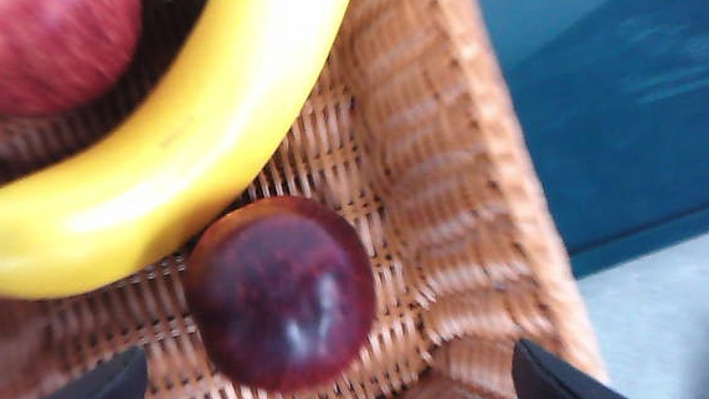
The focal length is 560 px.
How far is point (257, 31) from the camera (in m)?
0.17
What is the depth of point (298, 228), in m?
0.16
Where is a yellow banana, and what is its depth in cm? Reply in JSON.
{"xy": [163, 162], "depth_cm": 16.8}
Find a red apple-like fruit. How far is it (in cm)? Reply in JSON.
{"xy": [31, 18], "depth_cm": 14.9}
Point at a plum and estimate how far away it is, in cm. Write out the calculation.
Location: (282, 292)
Edge pixels: (247, 205), (320, 384)
Apparent size = √((320 − 247)² + (384 − 205)²) = 193 px
Real size ≈ 5.6 cm
Depth = focal length × real size / apparent size = 560 × 5.6 / 193 = 16.2 cm
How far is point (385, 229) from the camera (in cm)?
22.6
